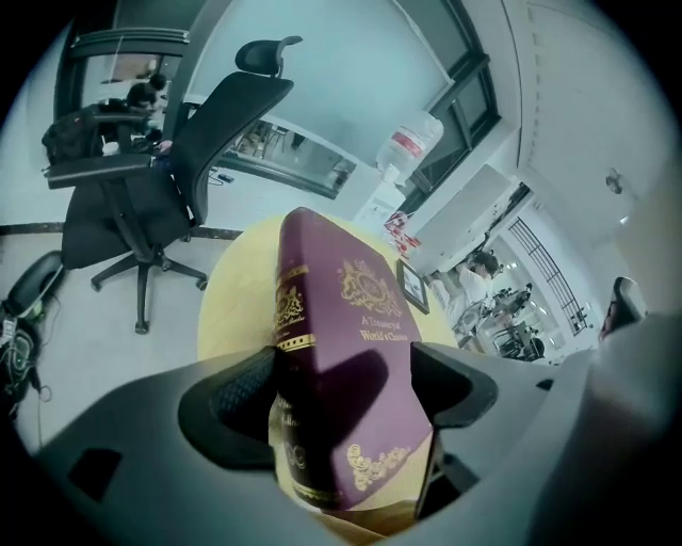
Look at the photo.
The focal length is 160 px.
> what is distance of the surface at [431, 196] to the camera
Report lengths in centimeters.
Close to 184 centimeters.
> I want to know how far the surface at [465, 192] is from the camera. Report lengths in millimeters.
Somewhere near 1546 millimeters.
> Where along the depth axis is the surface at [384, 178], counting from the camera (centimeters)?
About 81 centimeters.
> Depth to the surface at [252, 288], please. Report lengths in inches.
Somewhere near 7 inches.
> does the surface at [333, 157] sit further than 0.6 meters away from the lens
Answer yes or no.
yes
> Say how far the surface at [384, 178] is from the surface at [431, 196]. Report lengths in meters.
Around 1.46 meters, point to point.
